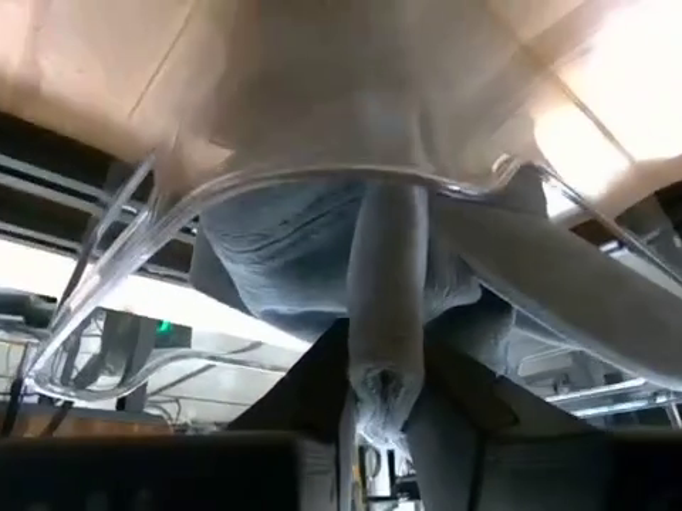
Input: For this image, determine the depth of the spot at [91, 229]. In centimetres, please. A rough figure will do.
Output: 24 cm
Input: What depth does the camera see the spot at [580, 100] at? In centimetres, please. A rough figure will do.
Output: 19 cm
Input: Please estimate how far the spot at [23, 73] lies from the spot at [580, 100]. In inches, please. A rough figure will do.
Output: 8 in
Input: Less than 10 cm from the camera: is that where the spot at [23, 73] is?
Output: No
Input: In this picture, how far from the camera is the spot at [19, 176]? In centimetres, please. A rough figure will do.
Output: 20 cm
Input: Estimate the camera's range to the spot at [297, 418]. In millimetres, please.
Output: 60 mm
